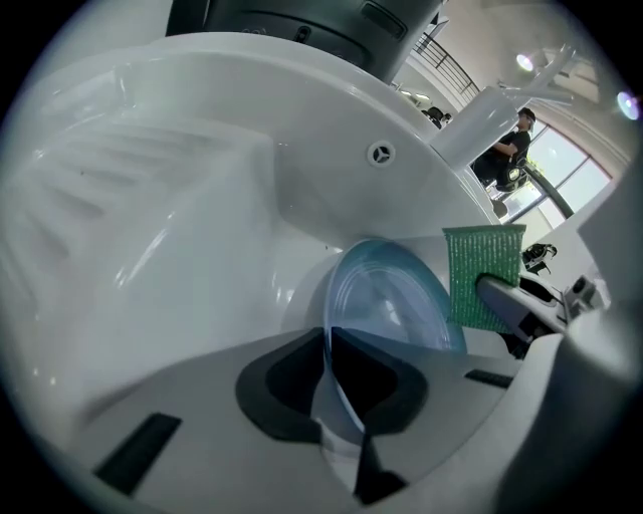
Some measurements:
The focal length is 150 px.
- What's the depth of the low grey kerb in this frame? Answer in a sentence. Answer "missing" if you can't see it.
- missing
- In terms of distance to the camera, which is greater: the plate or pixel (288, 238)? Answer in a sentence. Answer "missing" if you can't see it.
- The plate sits farther back.
